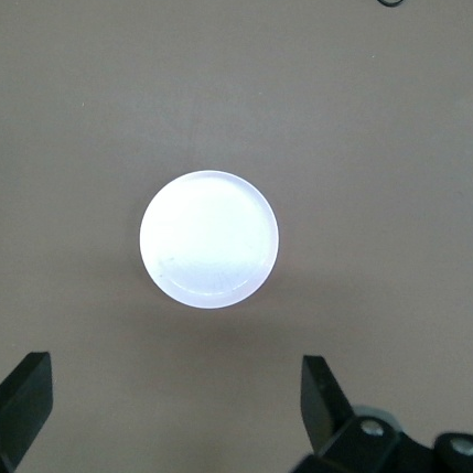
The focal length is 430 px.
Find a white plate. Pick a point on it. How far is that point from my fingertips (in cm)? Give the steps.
Where the fingertips would meet: at (180, 365), depth ~ 16.4 cm
White plate: at (210, 240), depth ~ 57.9 cm
Forward = object depth - fingertip depth = 57.9 - 16.4 = 41.5 cm
Right of the fingertips ~ 1.2 cm
Down from the fingertips ~ -1.8 cm
Total distance = sqrt(forward**2 + right**2 + down**2) = sqrt(41.5**2 + 1.2**2 + (-1.8)**2) = 41.6 cm
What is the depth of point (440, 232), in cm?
58.2
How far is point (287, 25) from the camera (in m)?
0.568
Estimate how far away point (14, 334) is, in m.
0.594
